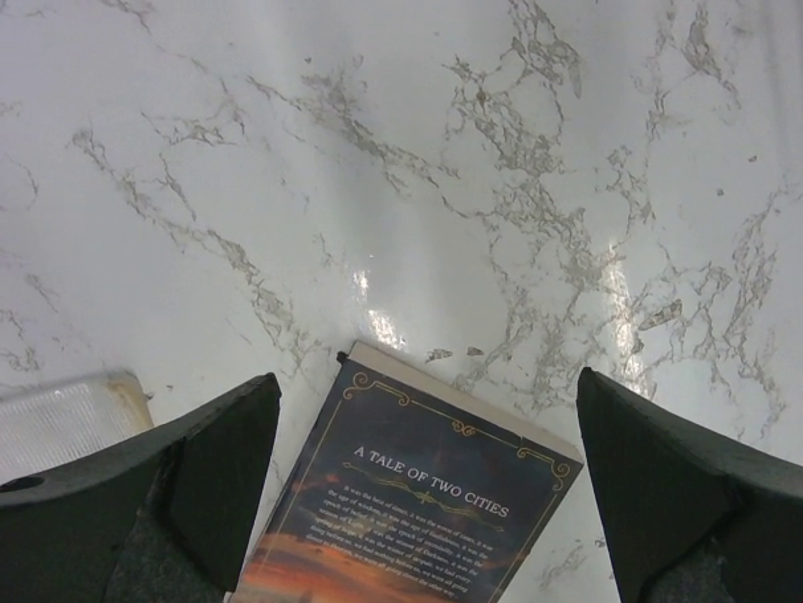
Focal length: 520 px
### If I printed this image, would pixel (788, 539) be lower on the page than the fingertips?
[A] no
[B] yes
[B]

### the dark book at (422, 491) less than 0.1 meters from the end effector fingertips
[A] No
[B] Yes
[A]

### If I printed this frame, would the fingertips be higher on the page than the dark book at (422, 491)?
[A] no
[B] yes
[B]

